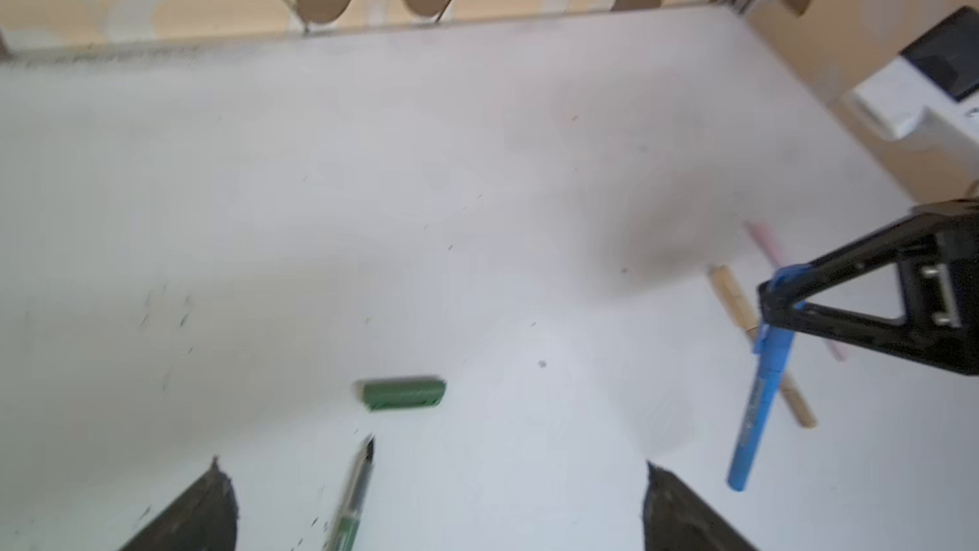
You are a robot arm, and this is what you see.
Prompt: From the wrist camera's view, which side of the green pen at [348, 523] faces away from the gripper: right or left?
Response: left

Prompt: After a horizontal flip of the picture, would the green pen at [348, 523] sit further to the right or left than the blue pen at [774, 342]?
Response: right

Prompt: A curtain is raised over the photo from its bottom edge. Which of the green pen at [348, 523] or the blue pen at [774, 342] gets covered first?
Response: the green pen

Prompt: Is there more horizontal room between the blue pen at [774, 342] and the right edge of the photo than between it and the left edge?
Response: no

